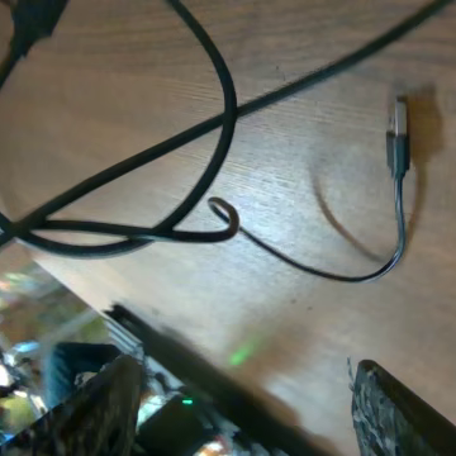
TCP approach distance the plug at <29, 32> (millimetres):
363
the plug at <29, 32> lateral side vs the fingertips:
left
